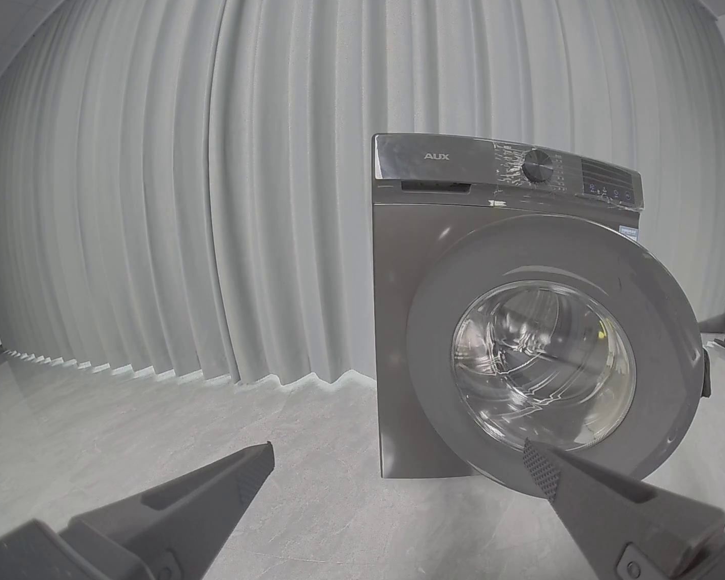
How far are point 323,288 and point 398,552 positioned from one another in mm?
888

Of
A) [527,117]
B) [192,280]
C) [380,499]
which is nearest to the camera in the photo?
[380,499]

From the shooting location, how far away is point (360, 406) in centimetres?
98.0

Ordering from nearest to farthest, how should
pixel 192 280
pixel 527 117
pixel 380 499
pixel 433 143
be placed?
pixel 433 143 → pixel 380 499 → pixel 527 117 → pixel 192 280

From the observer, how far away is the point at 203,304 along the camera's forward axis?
42.35 inches

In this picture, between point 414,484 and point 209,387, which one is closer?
point 414,484

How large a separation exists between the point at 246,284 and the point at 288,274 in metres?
0.189

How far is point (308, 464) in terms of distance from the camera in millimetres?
714

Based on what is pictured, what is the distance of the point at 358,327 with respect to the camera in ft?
3.596

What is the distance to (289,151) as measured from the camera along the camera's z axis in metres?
0.957

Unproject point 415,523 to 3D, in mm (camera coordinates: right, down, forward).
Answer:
(117, 577, 498)

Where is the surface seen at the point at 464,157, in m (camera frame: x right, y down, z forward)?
(0.170, -0.232, 0.411)

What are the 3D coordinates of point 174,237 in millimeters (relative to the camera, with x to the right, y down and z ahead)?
(-806, -236, 1011)

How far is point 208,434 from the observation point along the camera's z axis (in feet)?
2.718

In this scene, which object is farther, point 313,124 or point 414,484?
point 313,124

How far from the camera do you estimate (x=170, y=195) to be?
96.2 cm

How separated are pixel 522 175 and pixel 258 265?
95.1cm

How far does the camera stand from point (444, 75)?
840 millimetres

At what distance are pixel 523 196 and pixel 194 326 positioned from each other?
1.279m

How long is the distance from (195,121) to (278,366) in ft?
3.556

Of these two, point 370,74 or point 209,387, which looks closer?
point 370,74

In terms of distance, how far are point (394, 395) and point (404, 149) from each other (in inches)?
19.19

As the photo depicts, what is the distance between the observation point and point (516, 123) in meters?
0.812
